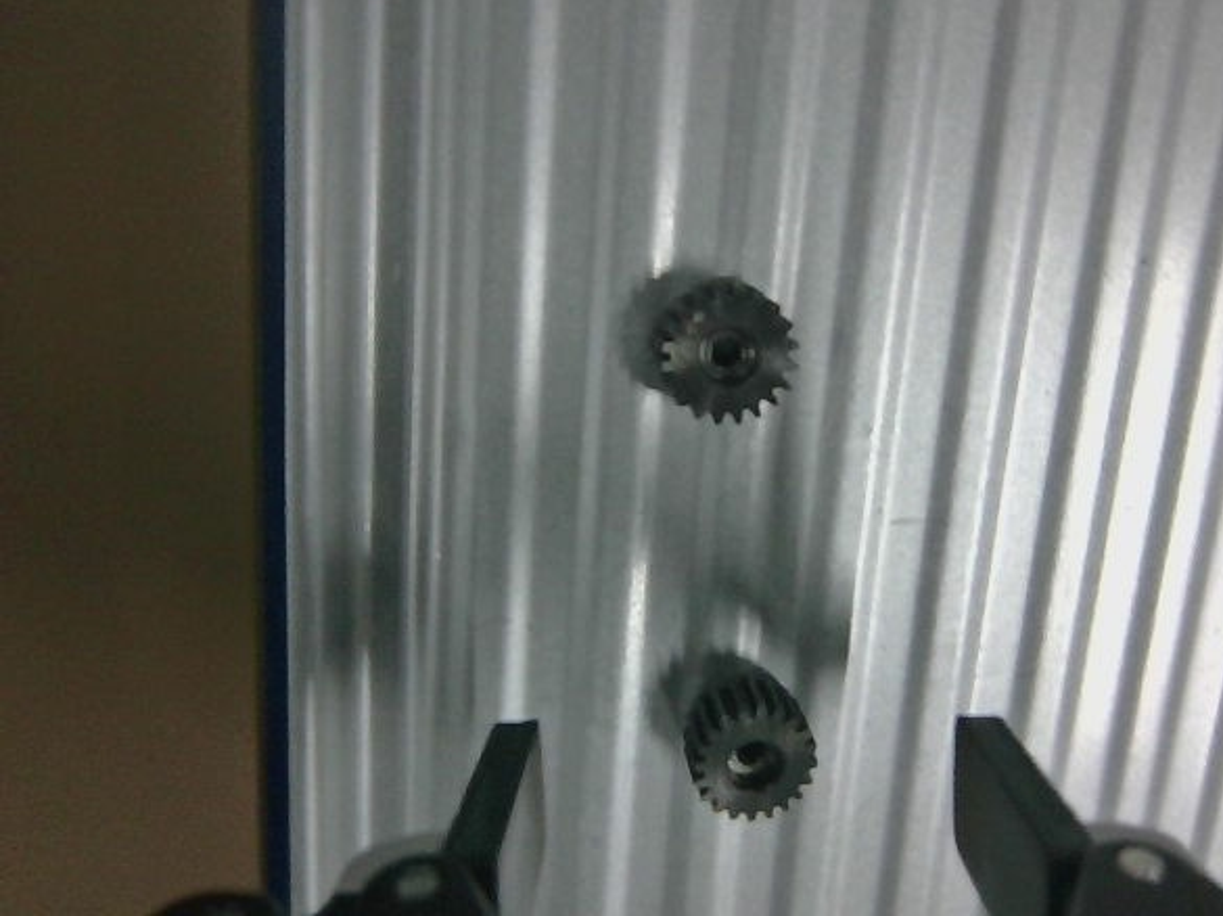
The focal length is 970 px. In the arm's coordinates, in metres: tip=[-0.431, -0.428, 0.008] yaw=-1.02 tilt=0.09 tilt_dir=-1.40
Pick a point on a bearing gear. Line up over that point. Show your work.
Bearing gear: at (749, 747)
Going straight down, the gripper lands at: (740, 752)
Gap right in the picture ≈ 0.002 m
Gap up in the picture ≈ -0.001 m
Picture right, in the arm's axes = (cos(yaw), sin(yaw)) = (cos(-1.02), sin(-1.02)) = (0.523, -0.852)
Picture up, in the arm's axes = (-sin(yaw), cos(yaw)) = (0.852, 0.523)
Move = gap right × picture right + gap up × picture up = 0.002 × (0.523, -0.852) + (-0.001) × (0.852, 0.523) = (0.000, -0.002) m
Goal = tip + move = (-0.431, -0.428) + (0.000, -0.002) = (-0.431, -0.430) m
Distance to move = √(0.000² + (-0.002)²) = 0.002 m
Lined up to begin with (within 0.02 m)? 0.002 < 0.02, so yes
